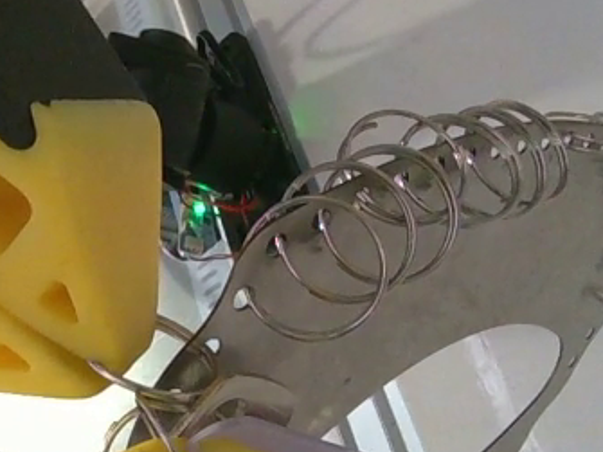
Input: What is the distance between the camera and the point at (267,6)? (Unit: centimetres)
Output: 53
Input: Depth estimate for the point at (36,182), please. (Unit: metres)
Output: 0.08
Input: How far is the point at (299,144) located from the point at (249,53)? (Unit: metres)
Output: 0.09
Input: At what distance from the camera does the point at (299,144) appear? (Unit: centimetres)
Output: 49
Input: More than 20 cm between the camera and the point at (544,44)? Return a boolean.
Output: true
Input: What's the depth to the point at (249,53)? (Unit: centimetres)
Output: 53
